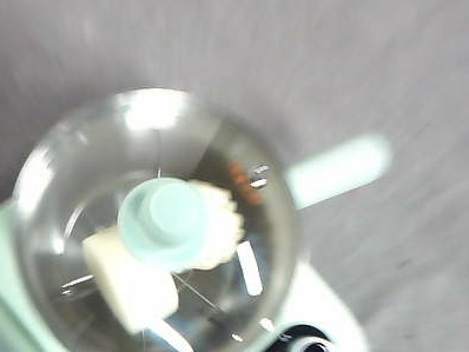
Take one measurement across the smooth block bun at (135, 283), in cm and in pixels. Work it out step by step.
Real span ≈ 6.0 cm
Edges: (102, 229), (158, 321)
Span in the image = √((158 − 102)² + (321 − 229)²) = 108 px
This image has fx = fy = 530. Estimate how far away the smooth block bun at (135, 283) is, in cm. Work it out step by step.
Depth = focal length × real span ÷ span in the image = 530 × 6.0 ÷ 108 = 29.4 cm
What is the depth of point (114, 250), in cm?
29.4
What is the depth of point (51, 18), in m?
0.45
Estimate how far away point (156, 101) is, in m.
0.29
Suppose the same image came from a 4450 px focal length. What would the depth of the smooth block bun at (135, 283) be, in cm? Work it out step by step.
Depth = focal length × real span ÷ span in the image = 4450 × 6.0 ÷ 108 = 247.2 cm
